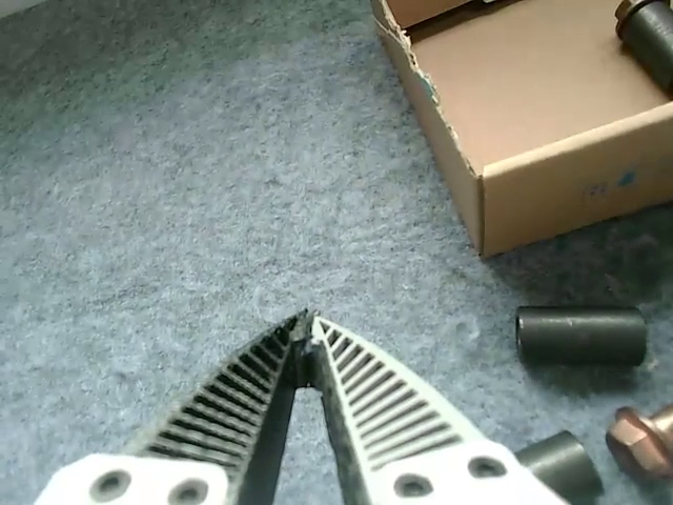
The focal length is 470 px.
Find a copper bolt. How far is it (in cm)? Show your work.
Position in the image: (638, 441)
Edges: (639, 413), (639, 476)
Apparent size = 476 - 413 = 63 px
Physical size ~ 1.7 cm
Distance = focal length * physical size / apparent size = 470 * 1.7 / 63 = 12.7 cm
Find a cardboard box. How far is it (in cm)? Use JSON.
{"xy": [548, 126], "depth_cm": 19.4}
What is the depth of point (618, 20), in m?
0.195
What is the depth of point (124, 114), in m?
0.287
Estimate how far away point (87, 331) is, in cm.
21.6
